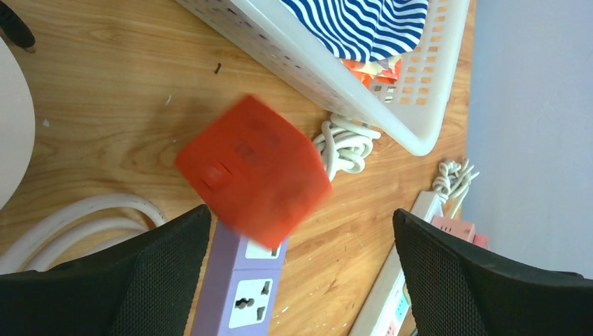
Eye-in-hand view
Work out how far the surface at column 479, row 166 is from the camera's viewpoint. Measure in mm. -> In this image, the depth of the surface at column 479, row 166 is roughly 725mm.
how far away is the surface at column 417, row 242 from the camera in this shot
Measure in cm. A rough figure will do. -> In camera coordinates, the surface at column 417, row 242 has a depth of 11cm.
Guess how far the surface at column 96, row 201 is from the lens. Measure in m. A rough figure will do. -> The camera sees the surface at column 96, row 201 at a depth of 0.14m.
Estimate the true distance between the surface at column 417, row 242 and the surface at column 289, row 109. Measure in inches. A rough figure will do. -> Straight-line distance, the surface at column 417, row 242 to the surface at column 289, row 109: 7in.
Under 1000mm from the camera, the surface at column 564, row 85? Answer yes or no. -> Yes.
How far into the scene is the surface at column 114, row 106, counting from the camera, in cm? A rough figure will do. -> The distance from the camera to the surface at column 114, row 106 is 17cm.
